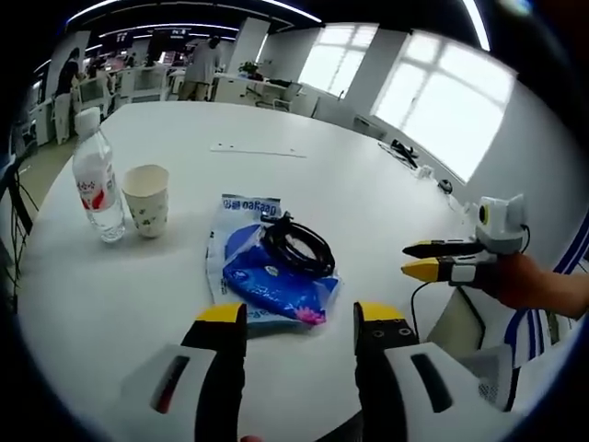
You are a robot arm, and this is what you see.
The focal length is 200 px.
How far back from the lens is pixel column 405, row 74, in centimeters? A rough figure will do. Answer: About 193 centimeters
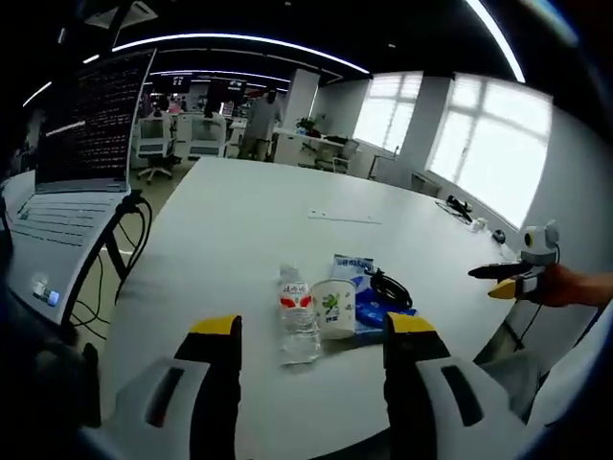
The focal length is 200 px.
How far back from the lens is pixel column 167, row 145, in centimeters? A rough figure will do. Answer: About 198 centimeters
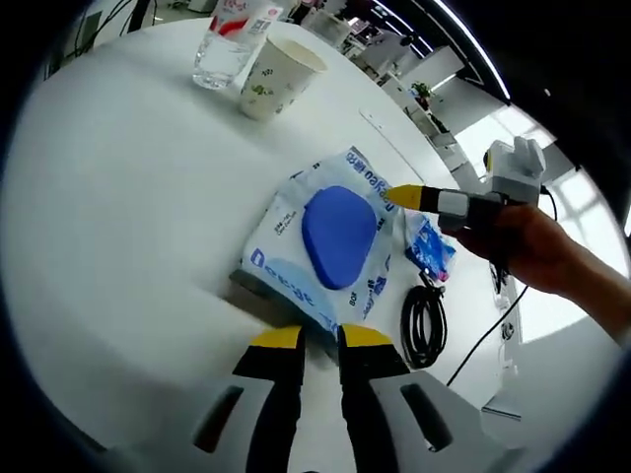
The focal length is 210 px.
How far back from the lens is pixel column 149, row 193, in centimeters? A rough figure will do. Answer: About 10 centimeters
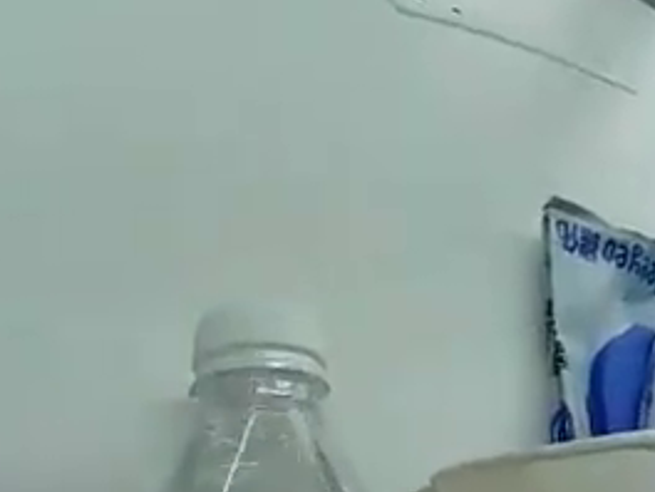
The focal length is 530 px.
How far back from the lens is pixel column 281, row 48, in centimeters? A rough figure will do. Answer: About 29 centimeters
